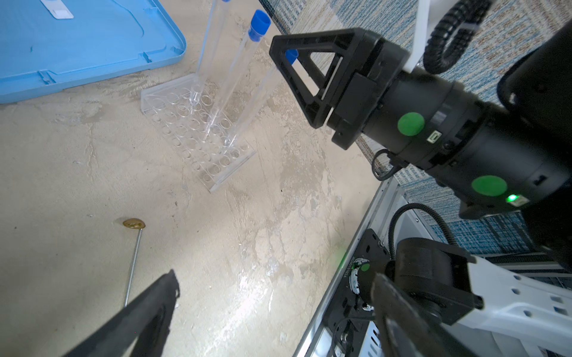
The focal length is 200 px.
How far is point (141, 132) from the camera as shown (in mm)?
246

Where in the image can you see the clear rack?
(198, 132)

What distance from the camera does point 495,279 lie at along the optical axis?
0.730 feet

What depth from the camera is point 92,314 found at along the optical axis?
0.173 meters

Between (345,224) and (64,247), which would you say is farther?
(345,224)

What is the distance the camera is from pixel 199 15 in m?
0.369

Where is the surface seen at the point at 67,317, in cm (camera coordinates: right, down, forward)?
(-17.1, 11.3, 16.5)

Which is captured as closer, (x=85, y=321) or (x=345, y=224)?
(x=85, y=321)

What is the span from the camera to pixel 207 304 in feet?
0.721

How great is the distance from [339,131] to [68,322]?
263 mm

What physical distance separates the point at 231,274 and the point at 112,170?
171 millimetres

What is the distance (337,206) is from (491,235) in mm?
400

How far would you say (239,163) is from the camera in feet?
0.992

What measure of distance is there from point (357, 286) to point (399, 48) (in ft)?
1.026

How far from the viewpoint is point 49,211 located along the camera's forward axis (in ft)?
0.594

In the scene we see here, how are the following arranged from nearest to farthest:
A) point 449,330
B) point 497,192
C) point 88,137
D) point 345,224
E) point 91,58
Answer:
point 497,192, point 88,137, point 91,58, point 345,224, point 449,330

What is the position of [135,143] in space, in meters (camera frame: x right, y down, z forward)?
(-0.165, -0.032, 0.238)

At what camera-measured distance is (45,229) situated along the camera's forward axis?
0.176 meters
